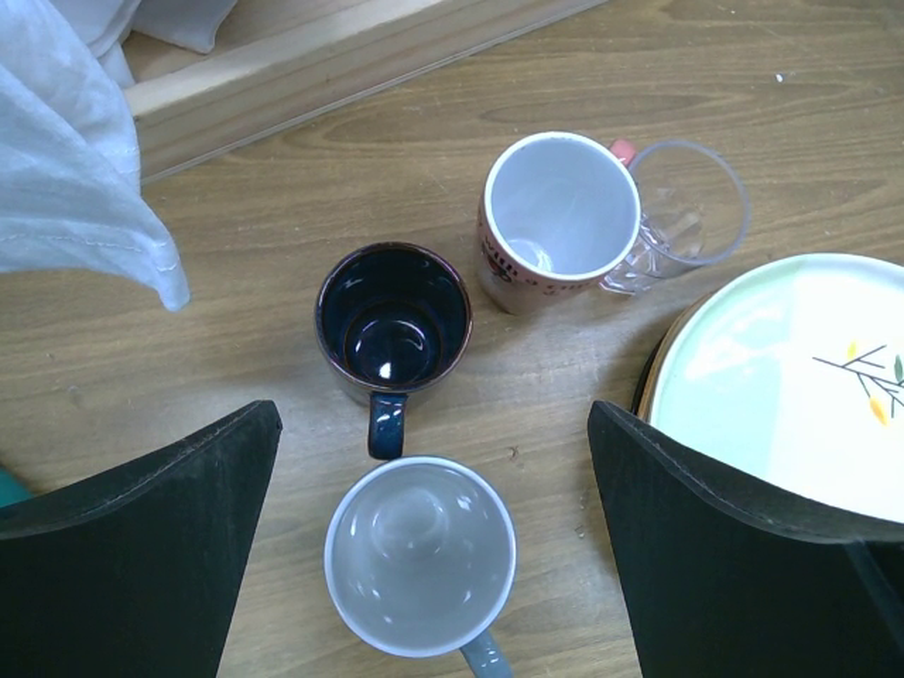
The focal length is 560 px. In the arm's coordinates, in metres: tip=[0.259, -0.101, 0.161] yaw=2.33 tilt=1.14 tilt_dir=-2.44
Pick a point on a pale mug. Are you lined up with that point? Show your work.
Pale mug: at (418, 554)
Going straight down, the gripper lands at: (410, 454)
Gap right in the image ≈ 0.005 m
Gap up in the image ≈ -0.049 m
Image right, in the arm's axes = (cos(yaw), sin(yaw)) = (cos(2.33), sin(2.33)) = (-0.688, 0.725)
Image up, in the arm's axes = (-sin(yaw), cos(yaw)) = (-0.725, -0.688)
Move = gap right · image right + gap up · image up = 0.005 · (-0.688, 0.725) + (-0.049) · (-0.725, -0.688) = (0.032, 0.037) m
Target = tip + move = (0.259, -0.101) + (0.032, 0.037) = (0.291, -0.064) m
Length of the move = √(0.032² + 0.037²) = 0.049 m
Lined up (within 0.02 m)? 0.049 ≥ 0.02, so no
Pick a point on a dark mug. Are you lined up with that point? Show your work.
Dark mug: at (393, 307)
Going straight down, the gripper lands at: (410, 454)
Gap right in the image ≈ -0.011 m
Gap up in the image ≈ 0.071 m
Image right, in the arm's axes = (cos(yaw), sin(yaw)) = (cos(2.33), sin(2.33)) = (-0.688, 0.725)
Image up, in the arm's axes = (-sin(yaw), cos(yaw)) = (-0.725, -0.688)
Move = gap right · image right + gap up · image up = -0.011 · (-0.688, 0.725) + 0.071 · (-0.725, -0.688) = (-0.044, -0.057) m
Target = tip + move = (0.259, -0.101) + (-0.044, -0.057) = (0.215, -0.158) m
Length of the move = √((-0.044)² + (-0.057)²) = 0.072 m
Lined up (within 0.02 m)? 0.072 ≥ 0.02, so no
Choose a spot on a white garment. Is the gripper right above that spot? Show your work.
White garment: at (74, 211)
Going straight down, the gripper lands at: (410, 454)
Gap right in the image ≈ -0.081 m
Gap up in the image ≈ 0.038 m
Image right, in the arm's axes = (cos(yaw), sin(yaw)) = (cos(2.33), sin(2.33)) = (-0.688, 0.725)
Image up, in the arm's axes = (-sin(yaw), cos(yaw)) = (-0.725, -0.688)
Move = gap right · image right + gap up · image up = -0.081 · (-0.688, 0.725) + 0.038 · (-0.725, -0.688) = (0.028, -0.085) m
Target = tip + move = (0.259, -0.101) + (0.028, -0.085) = (0.287, -0.186) m
Length of the move = √(0.028² + (-0.085)²) = 0.089 m
Lined up (within 0.02 m)? 0.089 ≥ 0.02, so no
